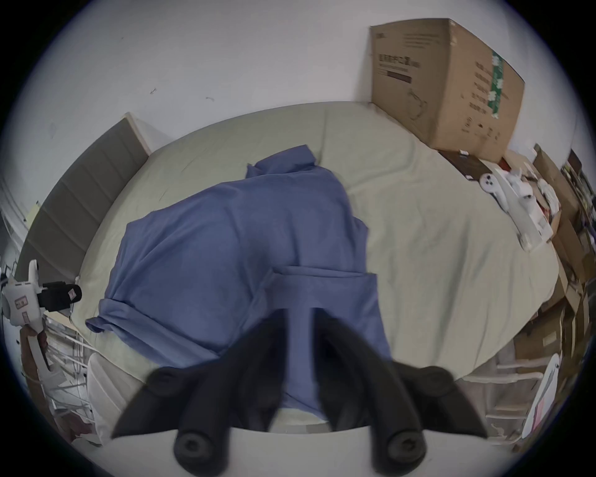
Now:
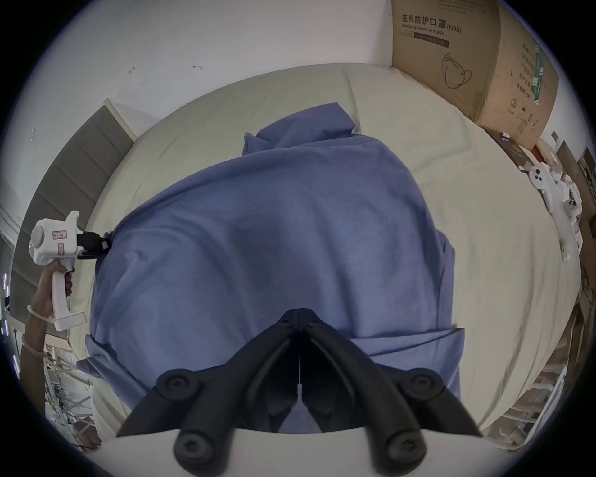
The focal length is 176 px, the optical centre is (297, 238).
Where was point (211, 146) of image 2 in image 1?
[223, 169]
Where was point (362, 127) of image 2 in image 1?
[323, 159]
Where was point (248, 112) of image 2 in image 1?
[250, 146]
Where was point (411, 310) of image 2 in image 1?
[336, 260]
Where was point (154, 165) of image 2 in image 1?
[176, 178]
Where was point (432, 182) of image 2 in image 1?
[363, 192]
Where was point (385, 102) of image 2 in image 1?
[348, 138]
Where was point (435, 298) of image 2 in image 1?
[353, 255]
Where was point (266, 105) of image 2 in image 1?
[262, 141]
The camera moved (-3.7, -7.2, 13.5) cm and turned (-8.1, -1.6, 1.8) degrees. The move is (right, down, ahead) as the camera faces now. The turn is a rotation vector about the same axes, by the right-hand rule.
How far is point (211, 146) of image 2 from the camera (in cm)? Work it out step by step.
Match in image 1: (223, 169)
Lens distortion: too large to triangulate
Depth by eye ≈ 29.3 cm
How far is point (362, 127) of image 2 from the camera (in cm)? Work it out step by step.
Match in image 1: (323, 159)
Lens distortion: too large to triangulate
Depth by eye ≈ 24.2 cm
